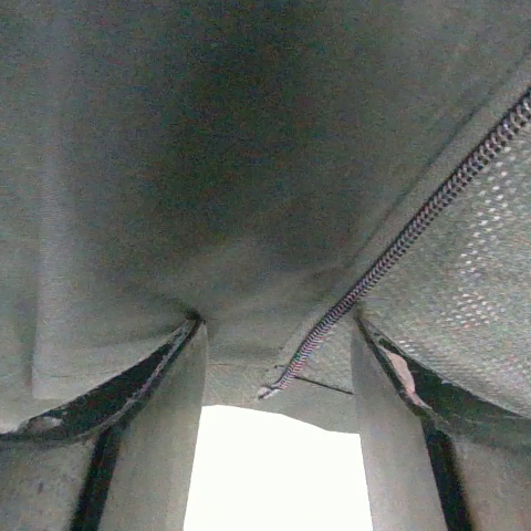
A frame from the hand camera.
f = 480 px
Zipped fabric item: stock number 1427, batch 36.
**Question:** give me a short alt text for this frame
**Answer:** Close-up of two gripper fingers against grey fabric with a diagonal zip and a mesh panel.

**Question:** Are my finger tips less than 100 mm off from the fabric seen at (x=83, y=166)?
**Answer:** Yes

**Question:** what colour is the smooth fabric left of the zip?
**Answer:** It's dark grey.

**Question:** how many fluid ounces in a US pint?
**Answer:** There are 16 US fluid ounces in a US pint.

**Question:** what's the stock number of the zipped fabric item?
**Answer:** 1427

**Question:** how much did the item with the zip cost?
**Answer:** Can't tell from the photo.

